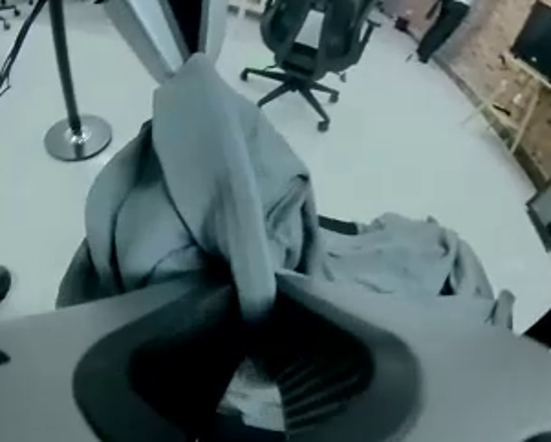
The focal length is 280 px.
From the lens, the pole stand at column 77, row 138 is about 93 cm away.
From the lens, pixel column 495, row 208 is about 163 cm away.
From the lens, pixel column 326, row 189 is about 135 cm away.
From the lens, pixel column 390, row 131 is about 179 cm away.
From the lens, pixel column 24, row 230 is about 71 cm away.
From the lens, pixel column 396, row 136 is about 177 cm away.
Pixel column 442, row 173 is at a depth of 168 cm.
